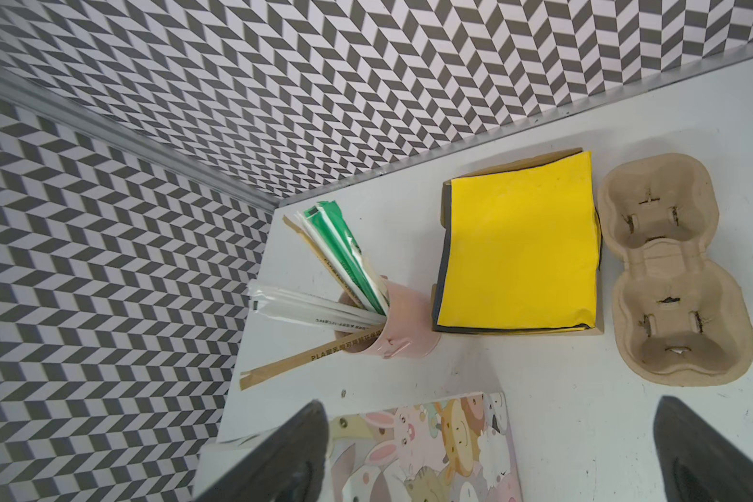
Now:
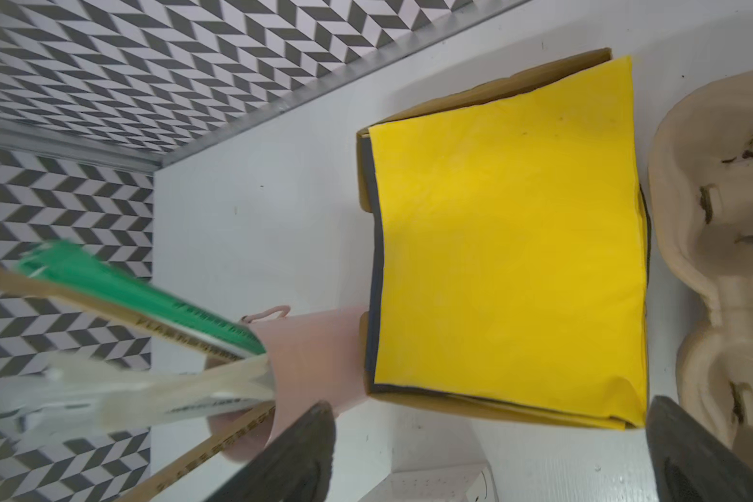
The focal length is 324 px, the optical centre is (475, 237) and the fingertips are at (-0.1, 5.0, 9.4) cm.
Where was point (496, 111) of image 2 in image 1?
[524, 174]
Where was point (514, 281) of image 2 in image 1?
[528, 262]
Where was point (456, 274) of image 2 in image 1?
[494, 260]
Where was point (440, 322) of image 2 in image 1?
[482, 288]
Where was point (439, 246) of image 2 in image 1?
[486, 245]
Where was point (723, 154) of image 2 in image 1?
[638, 199]
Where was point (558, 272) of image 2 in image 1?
[553, 256]
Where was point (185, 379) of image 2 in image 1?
[330, 303]
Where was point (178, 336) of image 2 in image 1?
[337, 274]
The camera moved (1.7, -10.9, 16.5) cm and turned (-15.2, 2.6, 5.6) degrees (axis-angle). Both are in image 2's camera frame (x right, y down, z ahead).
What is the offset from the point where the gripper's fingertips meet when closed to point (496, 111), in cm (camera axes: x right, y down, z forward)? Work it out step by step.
In image 1: (524, 174)
Lens distortion: small
With the camera's turn undone = (524, 174) rotated by (15.2, -2.6, -5.6) degrees = (502, 74)
Shift in y = 74 - 111 = -37 px
Pixels from centre = 74 - 237 = -163 px
Depth = (focal length * move down - pixels from centre * move ahead) / shift = (324 * (-10.9) - (-163) * 16.5) / (-37) = (-3531.6 - (-2689.5)) / (-37) = -842.1 / (-37) = 22.8 cm
Right of the camera: about 1.5 cm
Down from the camera: about -8.3 cm
From the fingertips = (right, down, depth) - fingertips = (1.5, -8.3, 22.8) - (-0.1, 5.0, 9.4) = (1.6, -13.3, 13.4) cm
Between the fingers? no
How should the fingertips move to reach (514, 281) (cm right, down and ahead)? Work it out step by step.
In image 1: (528, 262)
Lens distortion: small
With the camera's turn undone = (528, 262) rotated by (15.2, -2.6, -5.6) degrees = (512, 171)
Shift in y = 171 - 281 = -110 px
Pixels from centre = 171 - 237 = -66 px
Depth = (focal length * move down - pixels from centre * move ahead) / shift = (324 * (-10.9) - (-66) * 16.5) / (-110) = (-3531.6 - (-1089)) / (-110) = -2442.6 / (-110) = 22.2 cm
Right of the camera: about 2.7 cm
Down from the camera: about 2.8 cm
From the fingertips = (right, down, depth) - fingertips = (2.7, 2.8, 22.2) - (-0.1, 5.0, 9.4) = (2.8, -2.2, 12.8) cm
Between the fingers? no
